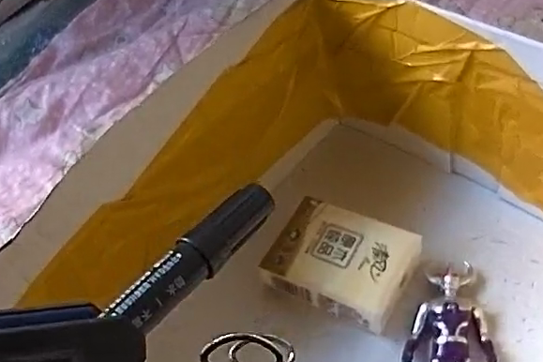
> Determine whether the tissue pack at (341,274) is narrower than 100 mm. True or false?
true
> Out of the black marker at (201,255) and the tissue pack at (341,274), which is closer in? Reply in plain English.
the black marker
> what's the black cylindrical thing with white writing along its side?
it looks like a black marker pen with its cap on.
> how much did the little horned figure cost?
can't tell from the photo
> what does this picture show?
a box lined with shiny golden-brown tape holds a black marker, a small cream and brown packet with printed characters, a horned toy figure and some metal rings, with pink patterned fabric outside it.
